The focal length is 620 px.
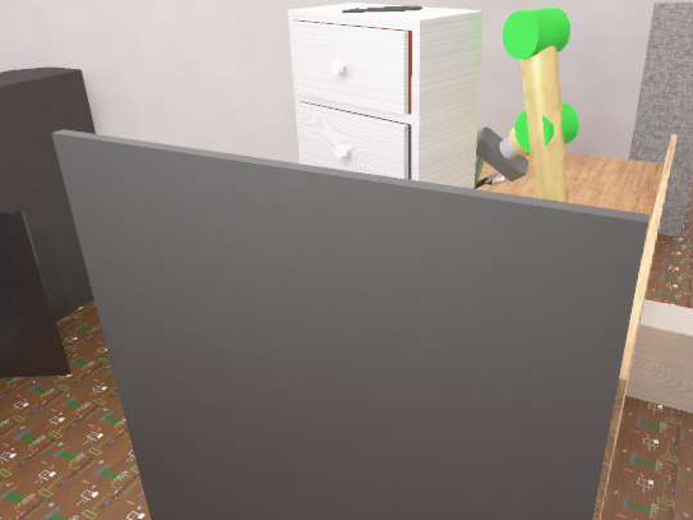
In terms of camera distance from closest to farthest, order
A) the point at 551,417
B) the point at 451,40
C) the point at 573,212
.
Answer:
1. the point at 573,212
2. the point at 551,417
3. the point at 451,40

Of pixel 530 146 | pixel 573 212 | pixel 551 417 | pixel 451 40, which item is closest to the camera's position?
pixel 573 212

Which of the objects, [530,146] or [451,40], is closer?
[451,40]

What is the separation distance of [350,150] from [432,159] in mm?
172

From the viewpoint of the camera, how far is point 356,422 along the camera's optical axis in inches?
33.62

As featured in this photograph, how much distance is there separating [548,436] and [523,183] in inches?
62.28

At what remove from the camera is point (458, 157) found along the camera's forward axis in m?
1.208

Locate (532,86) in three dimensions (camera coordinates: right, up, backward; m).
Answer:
(0.352, 0.328, -1.152)

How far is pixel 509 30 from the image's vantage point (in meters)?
1.140

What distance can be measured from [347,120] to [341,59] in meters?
0.114

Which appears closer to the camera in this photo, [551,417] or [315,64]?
[551,417]

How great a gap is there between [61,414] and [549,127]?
2208mm

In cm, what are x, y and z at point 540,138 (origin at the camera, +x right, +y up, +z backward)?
(37.4, 23.4, -117.5)

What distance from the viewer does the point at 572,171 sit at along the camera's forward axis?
2.252 meters

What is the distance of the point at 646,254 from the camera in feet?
4.616

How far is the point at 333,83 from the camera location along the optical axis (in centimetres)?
119.2

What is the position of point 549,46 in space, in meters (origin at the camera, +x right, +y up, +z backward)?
(0.376, 0.395, -1.126)

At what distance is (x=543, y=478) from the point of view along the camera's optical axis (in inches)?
29.05

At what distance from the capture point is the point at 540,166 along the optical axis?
119.4 cm

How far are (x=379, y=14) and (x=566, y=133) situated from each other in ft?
1.395

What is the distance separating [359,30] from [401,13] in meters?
0.090

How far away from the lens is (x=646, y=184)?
6.915 feet
